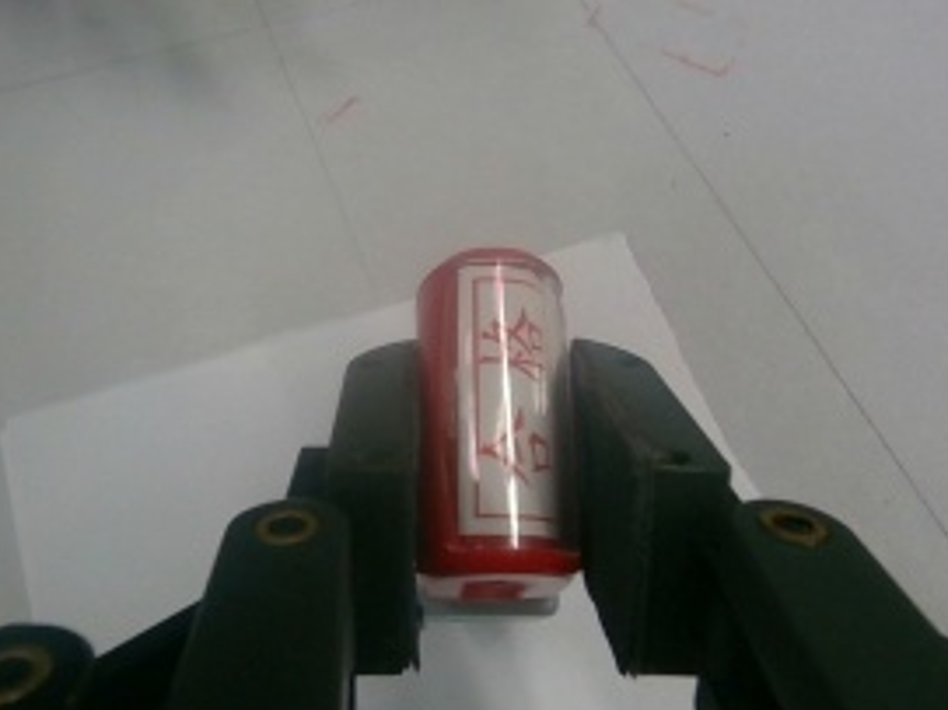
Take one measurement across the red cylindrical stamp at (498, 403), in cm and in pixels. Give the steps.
Physical span ≈ 4.5 cm
Opposite edges: (498, 250), (498, 603)
Span in the image = 603 - 250 = 353 px
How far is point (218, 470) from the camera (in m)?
0.160
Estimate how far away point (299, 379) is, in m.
0.170
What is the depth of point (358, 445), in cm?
7.9
